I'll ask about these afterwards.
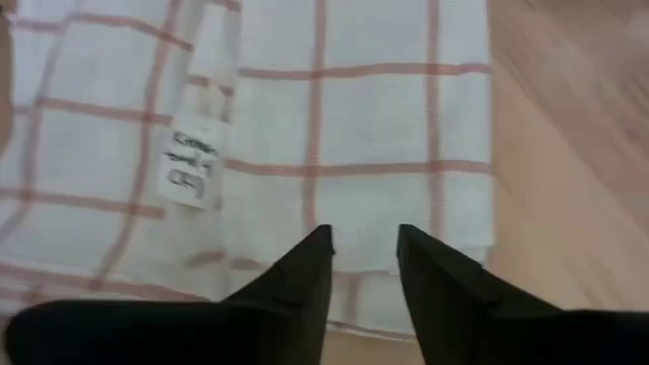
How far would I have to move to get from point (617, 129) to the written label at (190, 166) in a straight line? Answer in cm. Around 26.5 cm.
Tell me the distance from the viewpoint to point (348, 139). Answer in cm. Around 19.3 cm.
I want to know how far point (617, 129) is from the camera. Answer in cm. Around 19.6 cm.
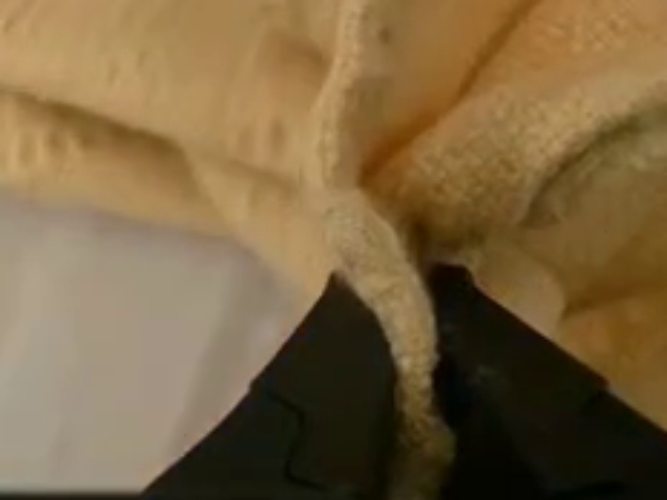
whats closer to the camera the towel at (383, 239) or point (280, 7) The towel at (383, 239).
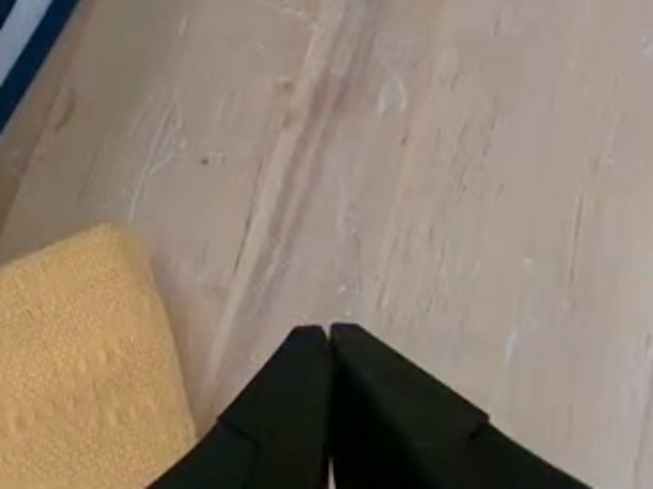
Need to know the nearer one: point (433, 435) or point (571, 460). Point (433, 435).
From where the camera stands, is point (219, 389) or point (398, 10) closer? Point (219, 389).
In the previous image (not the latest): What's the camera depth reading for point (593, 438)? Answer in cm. Around 6.7 cm.
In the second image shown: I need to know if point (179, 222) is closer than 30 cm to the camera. Yes.
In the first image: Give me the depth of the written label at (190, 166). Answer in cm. Around 21.2 cm.
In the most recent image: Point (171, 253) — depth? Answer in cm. Around 25.3 cm.
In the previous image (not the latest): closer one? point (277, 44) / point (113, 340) Point (277, 44).
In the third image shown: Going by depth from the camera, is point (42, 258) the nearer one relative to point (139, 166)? Yes.
